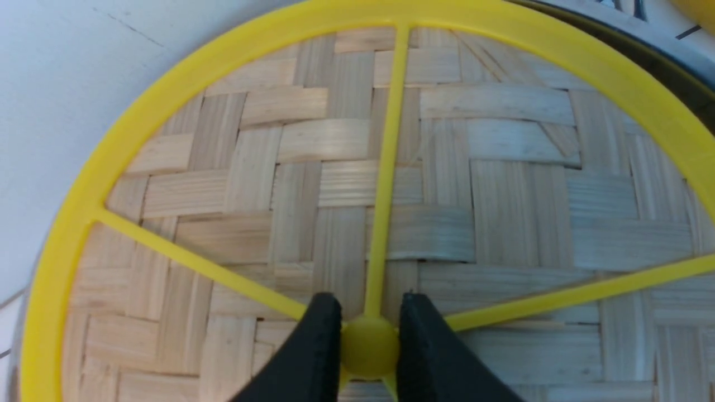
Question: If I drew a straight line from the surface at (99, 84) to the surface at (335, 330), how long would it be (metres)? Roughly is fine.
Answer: Somewhere around 0.13 m.

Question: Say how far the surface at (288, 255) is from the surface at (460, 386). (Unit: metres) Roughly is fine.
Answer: Best guess: 0.07 m.

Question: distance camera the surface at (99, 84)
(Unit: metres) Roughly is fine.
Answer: Close to 0.18 m.

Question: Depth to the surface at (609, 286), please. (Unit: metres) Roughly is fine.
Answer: Approximately 0.12 m.

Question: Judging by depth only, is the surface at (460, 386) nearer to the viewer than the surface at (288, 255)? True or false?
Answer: true

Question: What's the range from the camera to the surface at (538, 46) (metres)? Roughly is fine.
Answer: Somewhere near 0.15 m.

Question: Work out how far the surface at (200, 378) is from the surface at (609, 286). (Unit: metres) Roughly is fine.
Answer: 0.10 m or so.

